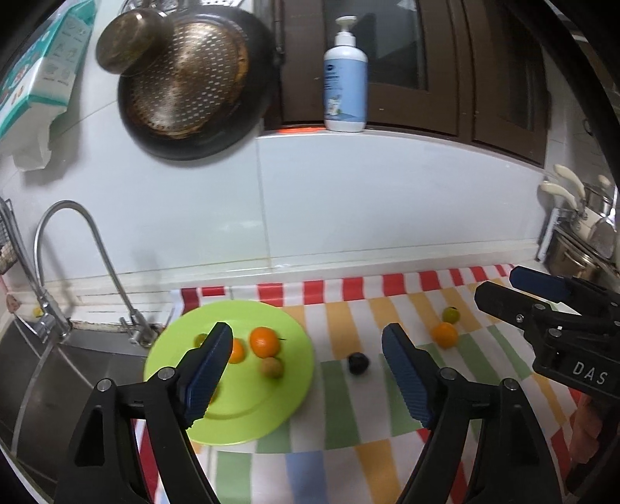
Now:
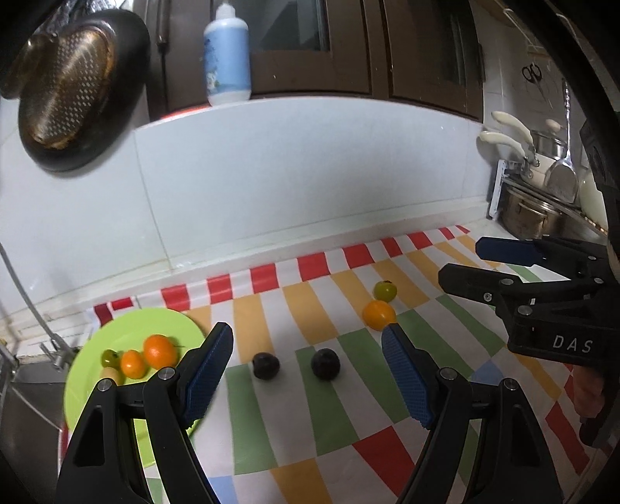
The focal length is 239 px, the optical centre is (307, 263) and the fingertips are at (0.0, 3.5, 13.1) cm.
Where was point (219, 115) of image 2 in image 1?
[336, 140]
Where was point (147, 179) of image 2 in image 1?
[264, 186]
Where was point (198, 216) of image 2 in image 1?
[306, 227]
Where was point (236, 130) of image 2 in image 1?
[351, 158]
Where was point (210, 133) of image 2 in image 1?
[329, 156]
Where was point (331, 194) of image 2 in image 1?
[418, 225]
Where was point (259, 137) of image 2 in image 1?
[369, 167]
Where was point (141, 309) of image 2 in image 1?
[232, 299]
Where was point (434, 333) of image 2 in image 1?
[483, 357]
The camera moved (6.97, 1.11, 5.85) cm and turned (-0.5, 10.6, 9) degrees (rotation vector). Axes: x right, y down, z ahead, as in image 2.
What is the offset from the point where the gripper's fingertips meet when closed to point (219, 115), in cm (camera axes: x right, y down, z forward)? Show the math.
Match in image 1: (336, 140)
Lens distortion: too large to triangulate
Depth by eye ≈ 23.2 cm
Right of the camera ≈ -10.6 cm
Down from the camera ≈ -17.8 cm
From the fingertips = (right, down, depth) - fingertips = (-10.6, -17.8, 23.2) - (0.0, 3.5, 13.1) = (-10.6, -21.3, 10.1) cm
Between the fingers? no
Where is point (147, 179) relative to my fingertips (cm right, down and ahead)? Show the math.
Match in image 1: (264, 186)
Lens distortion: too large to triangulate
Depth by eye ≈ 23.6 cm
Right of the camera ≈ -20.0 cm
Down from the camera ≈ -10.5 cm
From the fingertips = (right, down, depth) - fingertips = (-20.0, -10.5, 23.6) - (0.0, 3.5, 13.1) = (-20.0, -14.0, 10.5) cm
Between the fingers? no
